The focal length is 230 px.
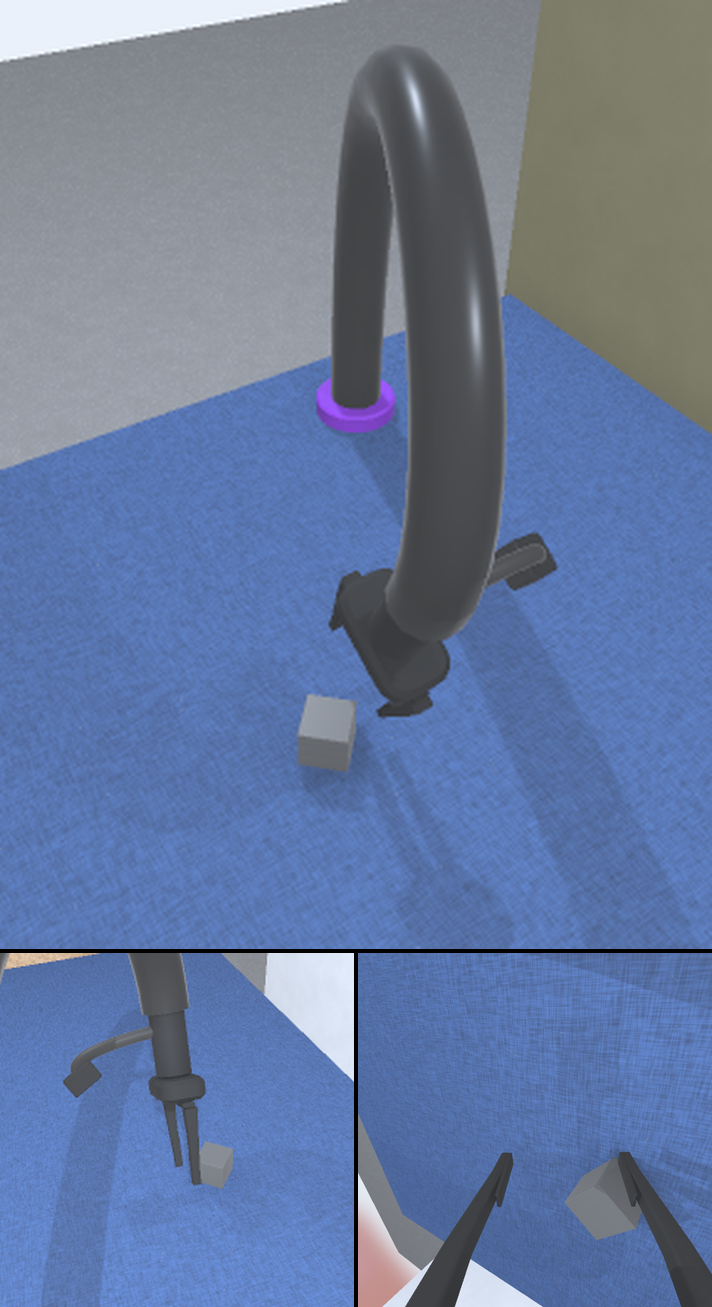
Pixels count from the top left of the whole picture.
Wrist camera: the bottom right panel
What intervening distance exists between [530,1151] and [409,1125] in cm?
22.3

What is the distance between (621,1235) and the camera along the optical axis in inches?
8.58

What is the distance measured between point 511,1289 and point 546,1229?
1.462 feet

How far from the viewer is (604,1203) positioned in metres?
0.161

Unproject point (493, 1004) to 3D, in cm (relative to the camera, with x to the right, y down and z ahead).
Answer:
(-3.3, -10.2, 19.4)

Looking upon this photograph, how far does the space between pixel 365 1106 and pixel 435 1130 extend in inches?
7.23

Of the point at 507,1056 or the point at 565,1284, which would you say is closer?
the point at 507,1056

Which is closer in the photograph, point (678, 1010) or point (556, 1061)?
point (678, 1010)

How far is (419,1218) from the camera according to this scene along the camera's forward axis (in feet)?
1.728

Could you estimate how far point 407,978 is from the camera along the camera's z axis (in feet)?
0.780

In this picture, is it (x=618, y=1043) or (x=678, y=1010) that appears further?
(x=618, y=1043)

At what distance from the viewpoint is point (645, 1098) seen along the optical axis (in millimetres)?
153

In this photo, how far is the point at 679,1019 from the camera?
0.410ft

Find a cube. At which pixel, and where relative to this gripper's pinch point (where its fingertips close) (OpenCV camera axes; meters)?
(603, 1202), offset (0.028, 0.032, 0.002)

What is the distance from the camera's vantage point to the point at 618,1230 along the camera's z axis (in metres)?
0.165

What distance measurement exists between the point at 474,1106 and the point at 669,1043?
19.8 centimetres

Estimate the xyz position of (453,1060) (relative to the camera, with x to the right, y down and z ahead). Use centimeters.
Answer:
(-8.3, -7.2, 25.0)

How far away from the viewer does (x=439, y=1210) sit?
44.5 cm
